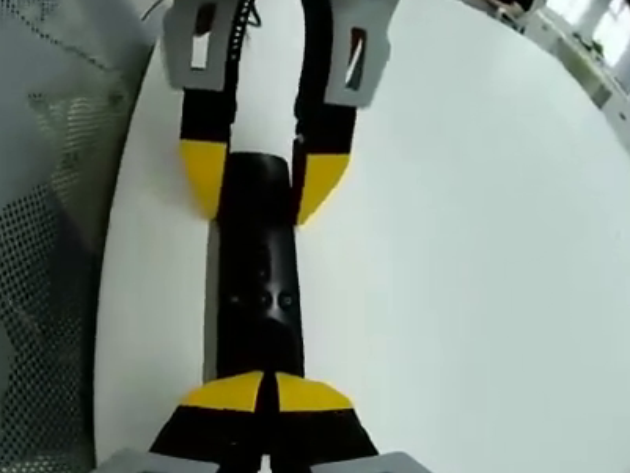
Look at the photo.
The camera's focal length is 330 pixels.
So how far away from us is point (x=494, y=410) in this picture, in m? Close to 0.165 m.
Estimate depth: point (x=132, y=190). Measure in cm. 16.0 cm, roughly.
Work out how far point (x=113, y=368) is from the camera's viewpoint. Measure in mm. Maybe 119 mm.
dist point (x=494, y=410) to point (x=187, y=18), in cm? Best guess: 26.0 cm.
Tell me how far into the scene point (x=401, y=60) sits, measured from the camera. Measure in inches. Around 12.8 in.
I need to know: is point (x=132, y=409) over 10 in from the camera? no
